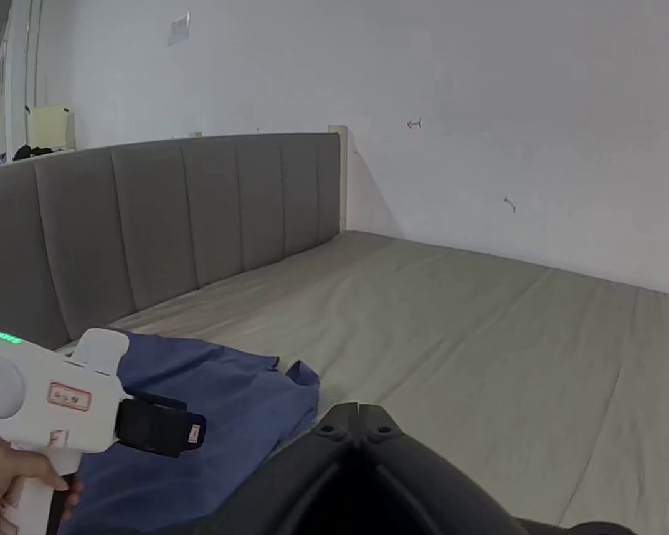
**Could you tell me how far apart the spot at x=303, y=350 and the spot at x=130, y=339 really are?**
32cm

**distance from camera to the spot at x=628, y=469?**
28cm

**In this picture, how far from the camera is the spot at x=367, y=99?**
113cm

